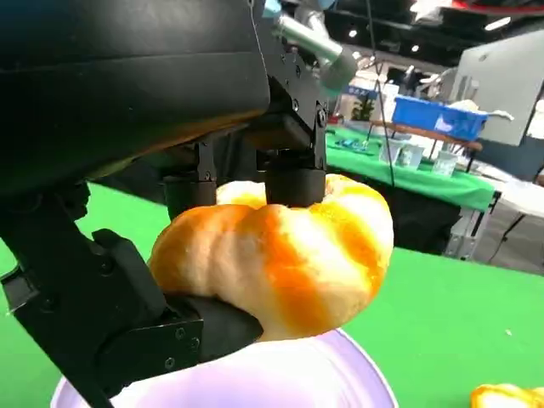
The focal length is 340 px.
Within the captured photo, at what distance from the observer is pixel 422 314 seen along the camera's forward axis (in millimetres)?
348

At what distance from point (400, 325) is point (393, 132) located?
0.776 m

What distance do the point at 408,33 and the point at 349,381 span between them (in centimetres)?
554.9

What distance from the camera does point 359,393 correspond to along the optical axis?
0.734ft

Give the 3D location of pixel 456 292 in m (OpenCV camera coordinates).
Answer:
(0.223, 0.109, 0.412)

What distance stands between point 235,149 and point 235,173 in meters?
0.061

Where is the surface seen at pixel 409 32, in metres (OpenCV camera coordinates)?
(1.906, -2.491, 4.765)

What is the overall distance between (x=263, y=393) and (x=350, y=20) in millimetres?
5367

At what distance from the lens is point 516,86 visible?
1.113 meters

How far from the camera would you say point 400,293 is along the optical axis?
0.381 meters

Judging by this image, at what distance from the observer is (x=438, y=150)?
90.7 cm

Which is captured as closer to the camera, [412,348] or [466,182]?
[412,348]

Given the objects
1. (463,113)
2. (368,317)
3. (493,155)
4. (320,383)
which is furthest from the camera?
(493,155)

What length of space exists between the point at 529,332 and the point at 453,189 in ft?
1.809

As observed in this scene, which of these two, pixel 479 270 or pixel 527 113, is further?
pixel 527 113

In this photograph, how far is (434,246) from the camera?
89.2cm

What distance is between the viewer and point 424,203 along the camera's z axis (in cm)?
86.8

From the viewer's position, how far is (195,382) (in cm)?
21.1

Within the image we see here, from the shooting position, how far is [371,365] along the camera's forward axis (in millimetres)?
235

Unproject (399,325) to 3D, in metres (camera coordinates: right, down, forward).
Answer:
(0.118, 0.117, 0.322)

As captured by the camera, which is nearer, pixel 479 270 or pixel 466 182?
pixel 479 270

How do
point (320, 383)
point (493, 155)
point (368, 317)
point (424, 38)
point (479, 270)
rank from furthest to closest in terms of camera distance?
point (424, 38) → point (493, 155) → point (479, 270) → point (368, 317) → point (320, 383)

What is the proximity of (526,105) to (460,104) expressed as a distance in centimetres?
37.1
